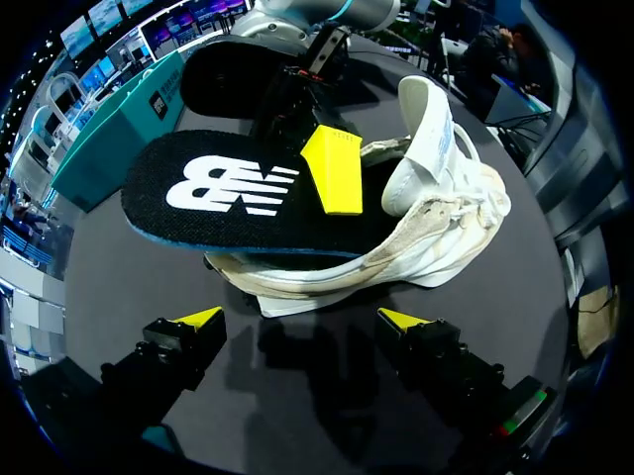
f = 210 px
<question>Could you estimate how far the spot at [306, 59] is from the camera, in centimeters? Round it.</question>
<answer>10 cm</answer>
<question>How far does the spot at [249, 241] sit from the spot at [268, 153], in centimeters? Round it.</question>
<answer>5 cm</answer>
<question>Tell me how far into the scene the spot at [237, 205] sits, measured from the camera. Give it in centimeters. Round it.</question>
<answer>7 cm</answer>
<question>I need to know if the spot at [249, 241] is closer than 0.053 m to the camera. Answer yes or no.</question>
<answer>no</answer>
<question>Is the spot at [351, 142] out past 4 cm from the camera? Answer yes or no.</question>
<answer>yes</answer>
